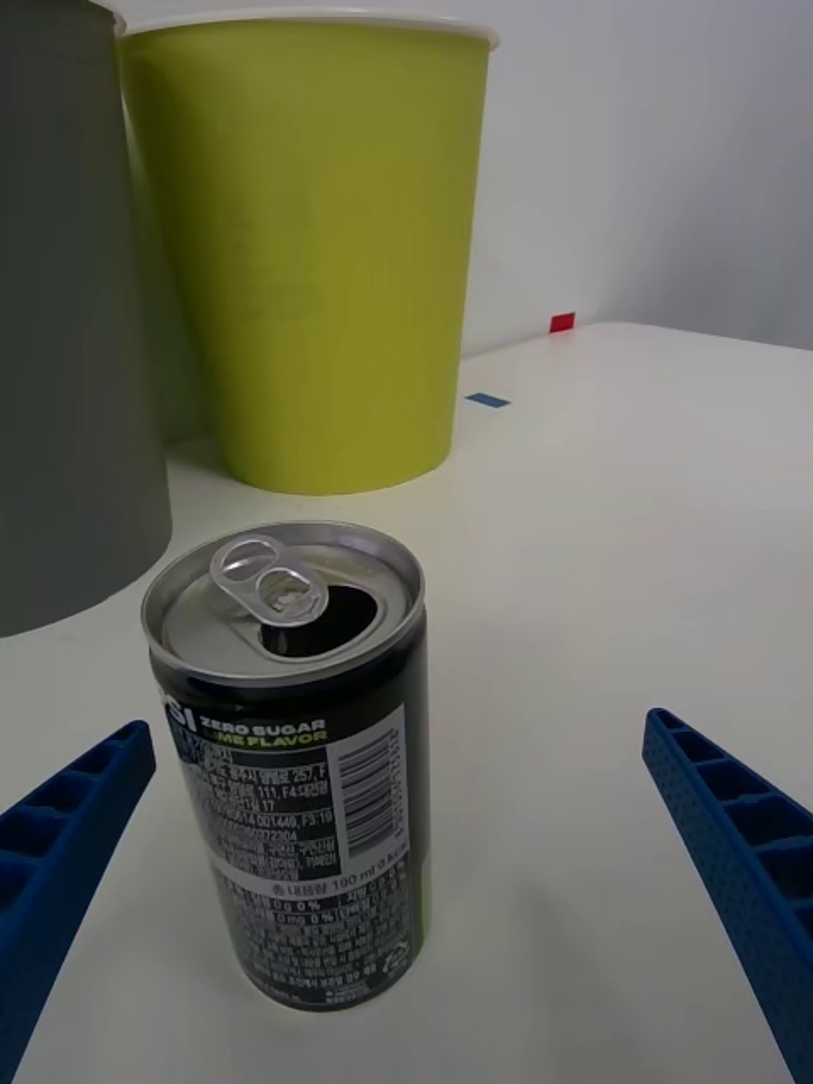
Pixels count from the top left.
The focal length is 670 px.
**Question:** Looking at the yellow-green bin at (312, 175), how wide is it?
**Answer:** My estimate is 16.7 cm.

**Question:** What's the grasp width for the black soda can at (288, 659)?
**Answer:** Roughly 4.7 cm.

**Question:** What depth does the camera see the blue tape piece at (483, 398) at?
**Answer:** Roughly 55.8 cm.

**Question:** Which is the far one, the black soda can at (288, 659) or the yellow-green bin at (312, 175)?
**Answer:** Looks like the yellow-green bin.

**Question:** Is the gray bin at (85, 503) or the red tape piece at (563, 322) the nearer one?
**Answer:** That would be the gray bin.

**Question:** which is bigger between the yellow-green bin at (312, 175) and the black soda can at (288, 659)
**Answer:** The yellow-green bin, at its longest.

